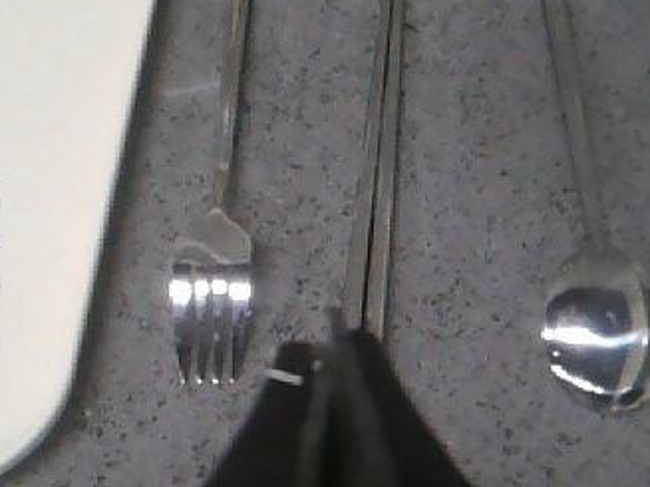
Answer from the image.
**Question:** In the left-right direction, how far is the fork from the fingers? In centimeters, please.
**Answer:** 3.6 centimeters left

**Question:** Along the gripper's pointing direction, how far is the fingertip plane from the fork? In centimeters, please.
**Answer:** around 17.2 centimeters

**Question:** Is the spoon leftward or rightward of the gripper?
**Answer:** right

